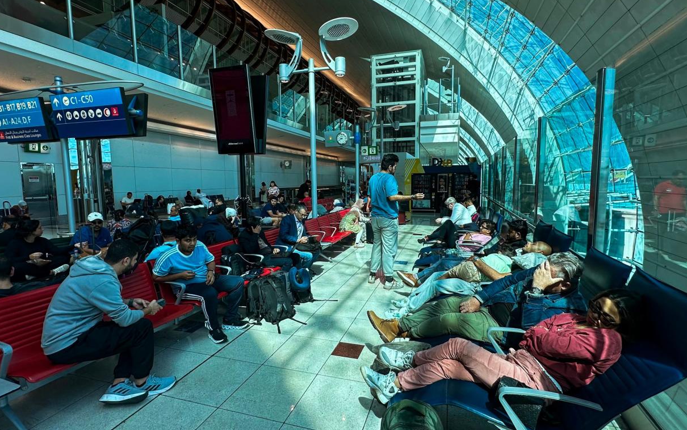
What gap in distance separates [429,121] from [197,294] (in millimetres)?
26889

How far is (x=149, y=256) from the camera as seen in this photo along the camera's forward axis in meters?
3.83

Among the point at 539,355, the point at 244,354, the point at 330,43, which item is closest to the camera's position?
the point at 539,355

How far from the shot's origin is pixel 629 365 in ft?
5.27

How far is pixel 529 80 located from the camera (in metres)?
18.0

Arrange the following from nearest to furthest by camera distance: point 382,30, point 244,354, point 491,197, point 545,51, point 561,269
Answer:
point 561,269, point 244,354, point 491,197, point 545,51, point 382,30

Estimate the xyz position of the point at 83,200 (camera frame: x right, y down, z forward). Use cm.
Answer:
(-561, -31, 726)

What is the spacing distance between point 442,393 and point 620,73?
9.24 feet

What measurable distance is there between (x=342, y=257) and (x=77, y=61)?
7.96 metres

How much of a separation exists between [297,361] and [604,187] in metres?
3.16

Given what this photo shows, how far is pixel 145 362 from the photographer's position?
2697mm

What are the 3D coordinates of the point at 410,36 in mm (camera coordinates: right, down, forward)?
(4848, -12989, 24115)

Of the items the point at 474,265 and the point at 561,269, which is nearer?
the point at 561,269

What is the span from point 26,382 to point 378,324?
8.85 ft

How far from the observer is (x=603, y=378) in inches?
67.1

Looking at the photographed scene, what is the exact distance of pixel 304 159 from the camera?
30.7 m

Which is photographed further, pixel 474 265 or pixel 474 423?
pixel 474 265

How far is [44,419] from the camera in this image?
239 cm

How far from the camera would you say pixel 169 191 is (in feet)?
52.7

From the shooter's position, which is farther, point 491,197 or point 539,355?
point 491,197

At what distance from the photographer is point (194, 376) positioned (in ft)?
9.52

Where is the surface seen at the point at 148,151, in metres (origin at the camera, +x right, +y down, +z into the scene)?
(-8.69, -2.84, 14.95)

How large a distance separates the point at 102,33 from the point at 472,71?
66.1 ft
